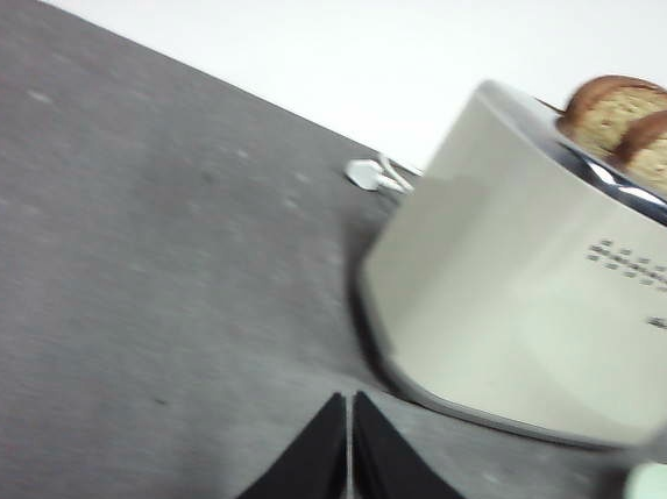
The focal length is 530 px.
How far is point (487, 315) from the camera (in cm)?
29.3
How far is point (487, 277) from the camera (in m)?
0.29
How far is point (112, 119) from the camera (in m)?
0.45
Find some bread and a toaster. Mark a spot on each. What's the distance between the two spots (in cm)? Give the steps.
Bread: pixel (665, 148), depth: about 29.5 cm
Toaster: pixel (536, 293), depth: about 28.1 cm
Gap in the image plane: about 11.1 cm
Depth gap = 29.5 - 28.1 = 1.4 cm
Distance = sqrt(gap in the image plane^2 + depth gap^2) = sqrt(11.1^2 + 1.4^2) = 11.2 cm
